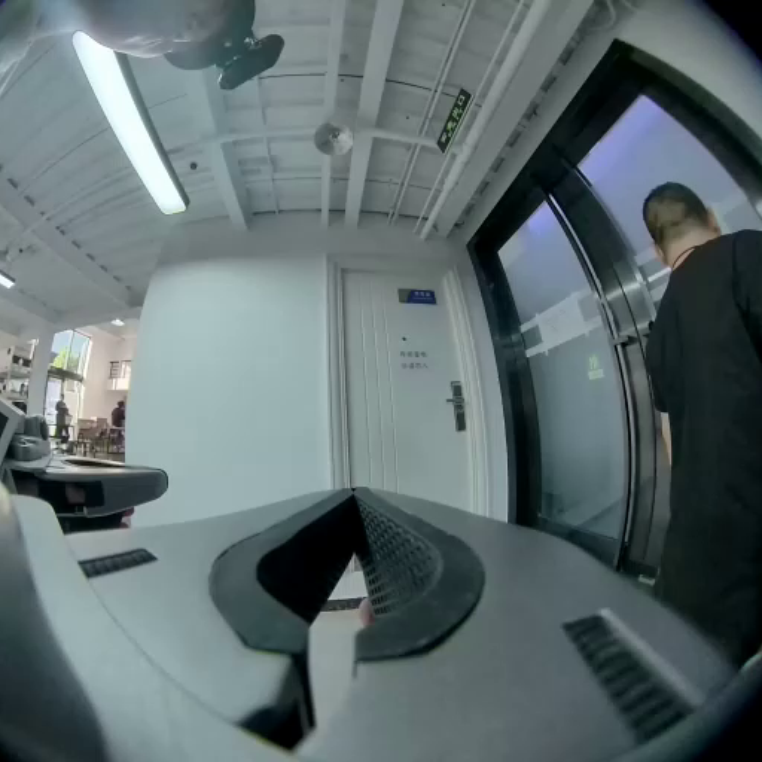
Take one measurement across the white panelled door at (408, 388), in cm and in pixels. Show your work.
Real size ~ 68.3 cm
Edge pixels: (348, 391), (450, 387)
Apparent size = sqrt((450 - 348)**2 + (391 - 387)**2) = 102 px
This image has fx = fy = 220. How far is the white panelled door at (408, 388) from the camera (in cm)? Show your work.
Distance = focal length * real size / apparent size = 220 * 68.3 / 102 = 147.3 cm
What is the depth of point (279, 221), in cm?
151.8
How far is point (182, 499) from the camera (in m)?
1.062
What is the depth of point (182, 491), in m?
1.072
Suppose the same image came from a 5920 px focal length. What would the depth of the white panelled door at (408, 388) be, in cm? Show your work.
Distance = focal length * real size / apparent size = 5920 * 68.3 / 102 = 3964.1 cm
